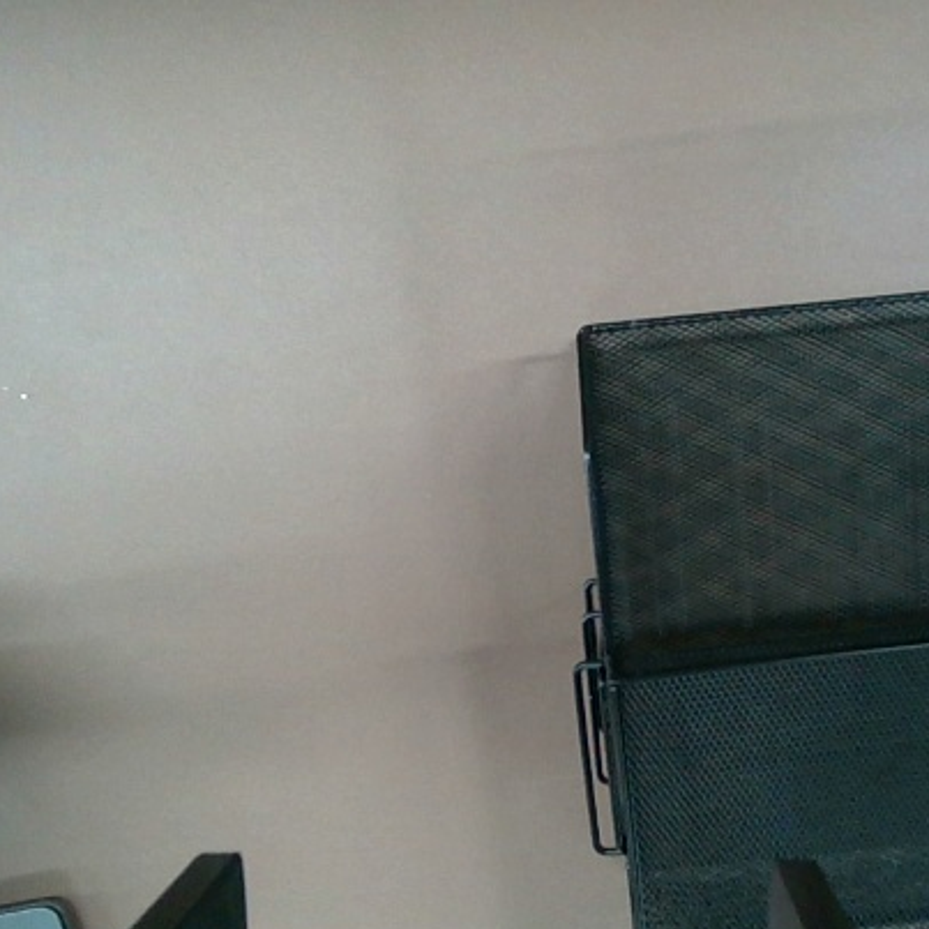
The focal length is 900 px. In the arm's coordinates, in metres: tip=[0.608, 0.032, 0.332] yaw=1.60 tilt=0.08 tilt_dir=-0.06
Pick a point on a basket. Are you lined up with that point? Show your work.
Basket: pixel (900, 644)
Going straight down, the gripper lands at: (553, 548)
Gap right in the image ~ 0.136 m
Gap up in the image ~ -0.009 m
Image right, in the arm's axes = (cos(yaw), sin(yaw)) = (cos(1.60), sin(1.60)) = (-0.029, 1.000)
Image up, in the arm's axes = (-sin(yaw), cos(yaw)) = (-1.000, -0.029)
Move = gap right * image right + gap up * image up = 0.136 * (-0.029, 1.000) + (-0.009) * (-1.000, -0.029) = (0.005, 0.136) m
Goal = tip + move = (0.608, 0.032) + (0.005, 0.136) = (0.613, 0.168) m
Distance to move = sqrt(0.005**2 + 0.136**2) = 0.136 m
Lined up (within 0.02 m)? 0.136 >= 0.02, so no
